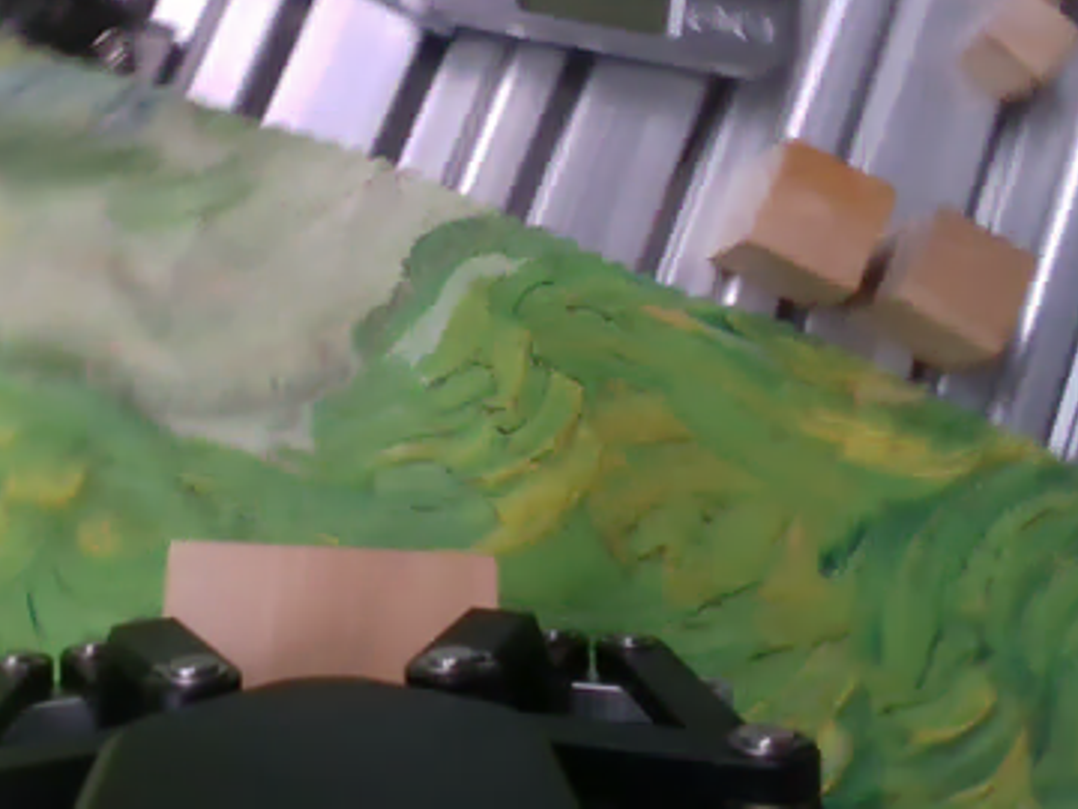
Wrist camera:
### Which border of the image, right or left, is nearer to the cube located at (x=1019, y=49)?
Right

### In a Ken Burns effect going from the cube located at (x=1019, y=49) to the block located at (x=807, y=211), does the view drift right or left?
Left

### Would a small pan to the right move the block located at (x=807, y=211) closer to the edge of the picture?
No

